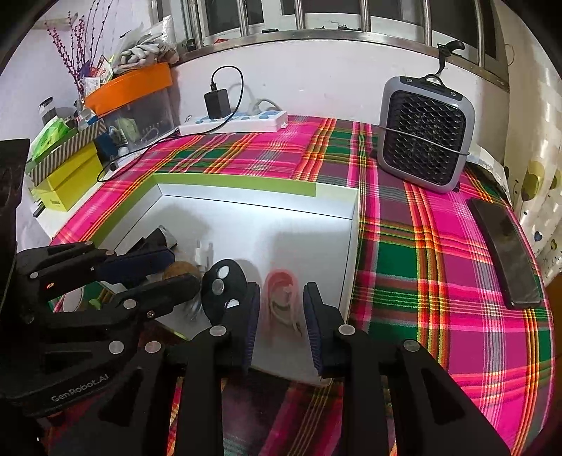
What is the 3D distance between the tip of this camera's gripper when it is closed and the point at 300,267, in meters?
0.040

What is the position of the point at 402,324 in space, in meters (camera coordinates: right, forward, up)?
(0.085, 0.123, -0.062)

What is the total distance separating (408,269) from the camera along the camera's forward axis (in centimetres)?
15.4

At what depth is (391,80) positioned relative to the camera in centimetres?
17.7

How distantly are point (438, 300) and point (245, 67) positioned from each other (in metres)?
0.571

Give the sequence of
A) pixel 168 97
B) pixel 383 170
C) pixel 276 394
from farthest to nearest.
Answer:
pixel 168 97, pixel 383 170, pixel 276 394

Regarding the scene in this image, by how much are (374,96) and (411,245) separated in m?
0.375

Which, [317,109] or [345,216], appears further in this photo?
[317,109]

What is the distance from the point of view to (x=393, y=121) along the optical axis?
0.658 ft

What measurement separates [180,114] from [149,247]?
57.5cm

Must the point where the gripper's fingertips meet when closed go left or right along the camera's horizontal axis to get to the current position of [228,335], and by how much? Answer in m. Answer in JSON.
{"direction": "left", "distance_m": 0.021}

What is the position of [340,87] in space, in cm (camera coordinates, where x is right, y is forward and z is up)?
(13.4, 37.7, 32.3)

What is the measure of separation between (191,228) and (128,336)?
0.491 ft

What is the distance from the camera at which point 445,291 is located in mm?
133

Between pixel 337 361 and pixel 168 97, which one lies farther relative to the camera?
pixel 168 97

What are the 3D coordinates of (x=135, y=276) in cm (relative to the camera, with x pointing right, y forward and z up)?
(-10.0, 12.3, -2.9)

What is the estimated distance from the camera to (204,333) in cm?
7.6

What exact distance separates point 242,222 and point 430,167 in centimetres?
22.4

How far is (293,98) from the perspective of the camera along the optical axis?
0.430m

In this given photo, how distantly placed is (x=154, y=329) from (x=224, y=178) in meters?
0.154

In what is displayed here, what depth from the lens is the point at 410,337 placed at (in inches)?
4.54

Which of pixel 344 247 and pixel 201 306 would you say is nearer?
pixel 201 306

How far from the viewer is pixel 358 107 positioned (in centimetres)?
39.5

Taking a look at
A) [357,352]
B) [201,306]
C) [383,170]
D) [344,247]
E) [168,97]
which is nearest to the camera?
[357,352]

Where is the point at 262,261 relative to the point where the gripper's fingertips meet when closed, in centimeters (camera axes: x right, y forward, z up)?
(-1.5, 4.2, 1.5)

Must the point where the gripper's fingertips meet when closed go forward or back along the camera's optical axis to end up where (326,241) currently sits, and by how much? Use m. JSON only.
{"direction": "forward", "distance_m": 0.050}

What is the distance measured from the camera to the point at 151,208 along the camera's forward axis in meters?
0.241
